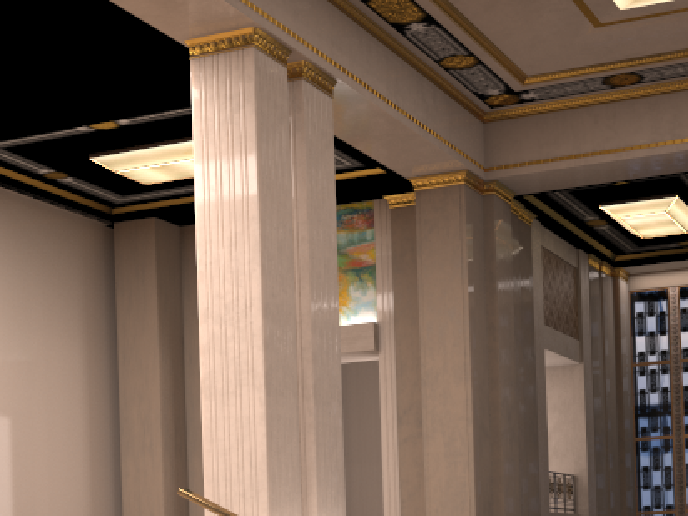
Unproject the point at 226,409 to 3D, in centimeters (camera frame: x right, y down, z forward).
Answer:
(-113, 144, 1414)

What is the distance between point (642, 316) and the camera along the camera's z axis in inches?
1050

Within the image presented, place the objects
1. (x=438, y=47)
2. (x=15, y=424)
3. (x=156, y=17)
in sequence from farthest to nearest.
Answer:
(x=15, y=424) → (x=438, y=47) → (x=156, y=17)

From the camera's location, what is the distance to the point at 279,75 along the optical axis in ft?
49.7

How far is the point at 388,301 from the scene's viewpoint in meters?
20.8

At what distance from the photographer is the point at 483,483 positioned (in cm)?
1930

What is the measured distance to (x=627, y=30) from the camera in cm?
1782

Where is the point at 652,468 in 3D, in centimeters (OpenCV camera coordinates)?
(552, 370, 2606)

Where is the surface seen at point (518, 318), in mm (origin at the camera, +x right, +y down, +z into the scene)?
(2492, 850, 21212)

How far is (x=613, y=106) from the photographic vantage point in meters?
19.7

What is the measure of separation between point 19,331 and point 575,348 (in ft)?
29.9

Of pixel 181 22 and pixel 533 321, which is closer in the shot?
pixel 181 22

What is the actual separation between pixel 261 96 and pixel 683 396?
13.8 metres

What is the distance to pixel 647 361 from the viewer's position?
2648 centimetres

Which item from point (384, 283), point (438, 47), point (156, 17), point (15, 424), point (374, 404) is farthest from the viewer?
point (374, 404)

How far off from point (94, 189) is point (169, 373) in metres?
2.80

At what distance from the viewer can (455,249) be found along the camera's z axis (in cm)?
1968

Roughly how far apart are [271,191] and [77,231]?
298 inches

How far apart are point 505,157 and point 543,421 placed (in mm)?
4209

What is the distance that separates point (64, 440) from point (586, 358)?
893 cm

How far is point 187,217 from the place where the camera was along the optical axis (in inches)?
861

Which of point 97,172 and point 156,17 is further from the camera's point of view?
point 97,172

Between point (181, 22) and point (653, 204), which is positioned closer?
point (181, 22)
